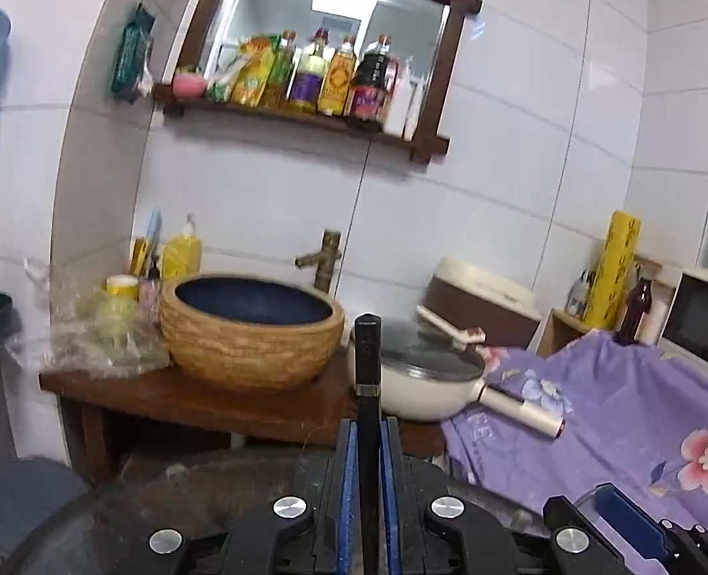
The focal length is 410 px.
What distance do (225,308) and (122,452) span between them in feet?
1.352

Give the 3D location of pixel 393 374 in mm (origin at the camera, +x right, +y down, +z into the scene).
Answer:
(70, 153, 698)

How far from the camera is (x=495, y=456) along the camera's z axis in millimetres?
692

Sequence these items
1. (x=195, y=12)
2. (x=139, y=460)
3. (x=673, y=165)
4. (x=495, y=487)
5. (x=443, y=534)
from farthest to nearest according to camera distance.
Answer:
(x=673, y=165), (x=195, y=12), (x=139, y=460), (x=495, y=487), (x=443, y=534)

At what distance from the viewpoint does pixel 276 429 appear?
2.128ft

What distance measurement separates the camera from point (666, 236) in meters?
0.945

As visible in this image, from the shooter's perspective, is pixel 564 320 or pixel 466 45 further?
pixel 564 320

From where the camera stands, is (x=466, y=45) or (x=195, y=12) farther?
(x=466, y=45)

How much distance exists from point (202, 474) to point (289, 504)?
0.499m

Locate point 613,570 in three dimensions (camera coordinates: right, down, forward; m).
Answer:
(0.045, 0.048, 0.046)

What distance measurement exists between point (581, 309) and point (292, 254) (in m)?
0.890

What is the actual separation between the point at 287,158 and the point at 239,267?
1.024 ft

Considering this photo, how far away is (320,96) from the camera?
900mm

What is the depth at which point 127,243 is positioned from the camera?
97.0cm

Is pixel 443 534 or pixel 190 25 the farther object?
pixel 190 25

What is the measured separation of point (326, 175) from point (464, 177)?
38.3cm

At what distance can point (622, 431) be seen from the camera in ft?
2.305

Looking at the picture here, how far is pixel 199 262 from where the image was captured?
1018 mm

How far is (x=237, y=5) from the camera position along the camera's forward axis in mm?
886

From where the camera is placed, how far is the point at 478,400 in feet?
2.420

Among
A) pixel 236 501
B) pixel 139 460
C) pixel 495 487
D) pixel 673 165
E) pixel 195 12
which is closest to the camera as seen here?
pixel 236 501

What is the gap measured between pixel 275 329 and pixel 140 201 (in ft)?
2.034

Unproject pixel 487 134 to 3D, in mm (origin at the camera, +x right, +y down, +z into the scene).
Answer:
(373, -442, 1049)
